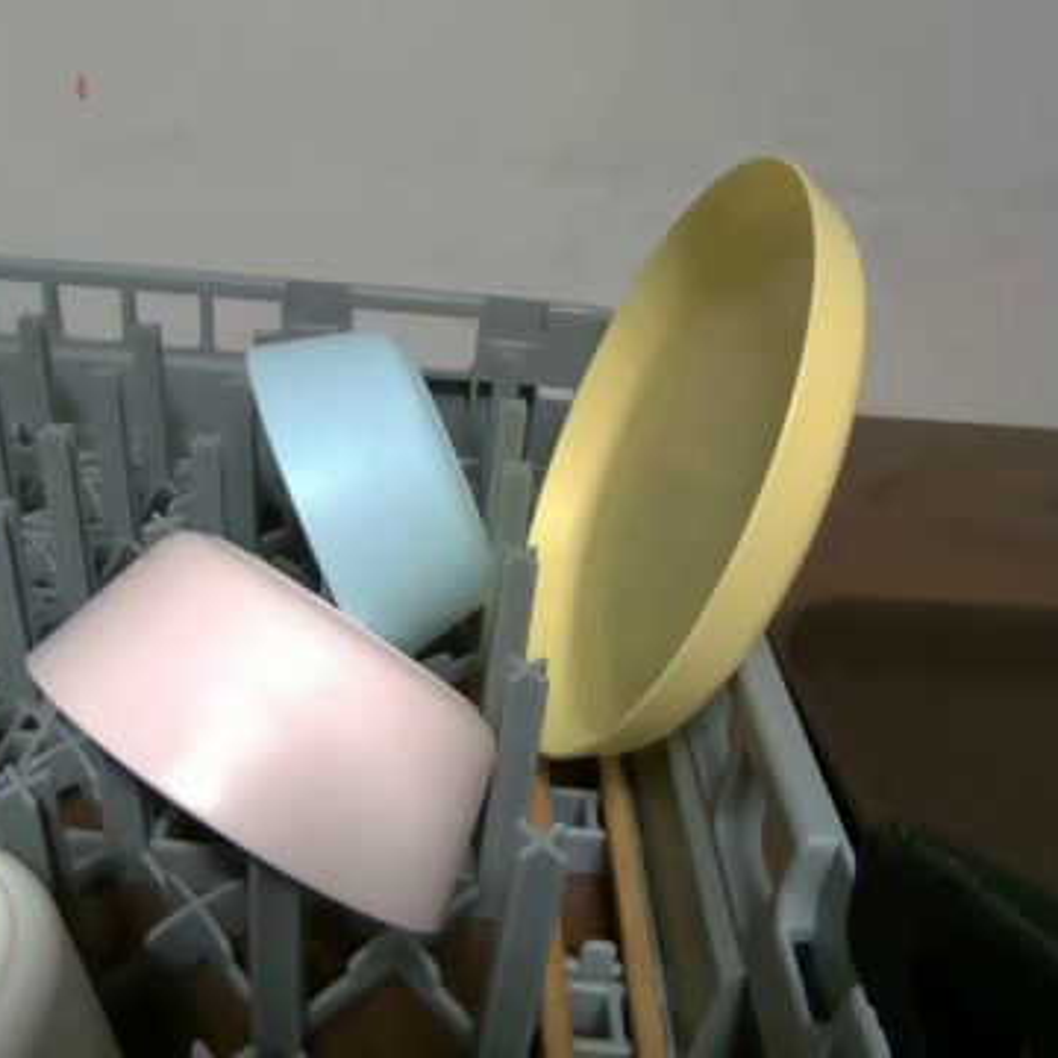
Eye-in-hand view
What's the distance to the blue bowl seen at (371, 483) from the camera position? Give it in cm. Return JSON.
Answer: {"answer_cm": 27.1}
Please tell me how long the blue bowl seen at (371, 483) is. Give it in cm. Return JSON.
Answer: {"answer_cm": 10.1}
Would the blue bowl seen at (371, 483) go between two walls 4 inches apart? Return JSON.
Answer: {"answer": true}
